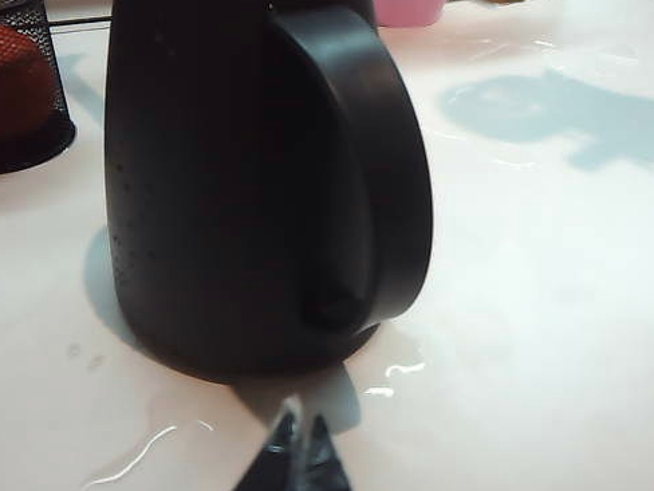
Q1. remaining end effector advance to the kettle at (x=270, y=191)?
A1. about 11.6 centimeters

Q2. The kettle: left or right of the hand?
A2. left

